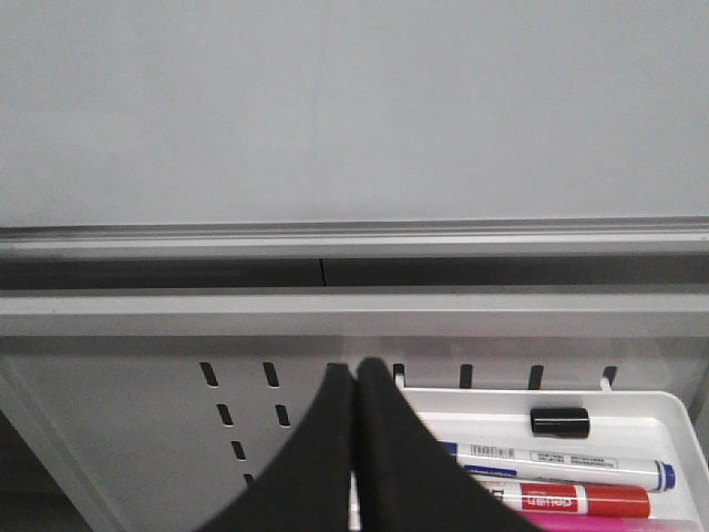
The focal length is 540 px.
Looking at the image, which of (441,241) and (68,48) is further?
(441,241)

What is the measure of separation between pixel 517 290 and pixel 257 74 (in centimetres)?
16.7

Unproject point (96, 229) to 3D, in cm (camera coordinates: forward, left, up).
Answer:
(26.8, 12.8, 1.2)

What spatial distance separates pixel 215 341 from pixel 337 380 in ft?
0.804

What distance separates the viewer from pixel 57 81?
22.2 cm

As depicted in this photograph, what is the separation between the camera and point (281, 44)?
0.679 feet

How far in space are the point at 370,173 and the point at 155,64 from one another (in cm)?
9.6

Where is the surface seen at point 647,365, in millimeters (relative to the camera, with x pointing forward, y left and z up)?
(318, -168, -64)

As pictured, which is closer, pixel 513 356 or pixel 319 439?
pixel 319 439

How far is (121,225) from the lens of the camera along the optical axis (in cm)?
26.5

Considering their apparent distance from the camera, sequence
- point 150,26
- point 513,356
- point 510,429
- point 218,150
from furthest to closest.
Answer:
1. point 513,356
2. point 510,429
3. point 218,150
4. point 150,26

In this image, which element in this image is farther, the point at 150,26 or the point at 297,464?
the point at 150,26

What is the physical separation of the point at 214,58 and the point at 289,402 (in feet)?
0.774

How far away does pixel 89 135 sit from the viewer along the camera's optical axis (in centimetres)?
23.6

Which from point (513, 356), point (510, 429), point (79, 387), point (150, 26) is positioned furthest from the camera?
point (79, 387)

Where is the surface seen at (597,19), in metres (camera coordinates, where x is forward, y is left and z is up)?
(0.200, -0.087, 0.086)

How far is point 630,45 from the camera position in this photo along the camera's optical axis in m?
0.205

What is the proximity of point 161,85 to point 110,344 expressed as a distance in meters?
0.181

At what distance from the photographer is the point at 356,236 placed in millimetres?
258

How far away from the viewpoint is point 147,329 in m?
0.304

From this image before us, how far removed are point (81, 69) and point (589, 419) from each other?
31.0 centimetres

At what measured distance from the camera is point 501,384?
336mm

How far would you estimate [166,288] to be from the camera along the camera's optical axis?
30.1 cm
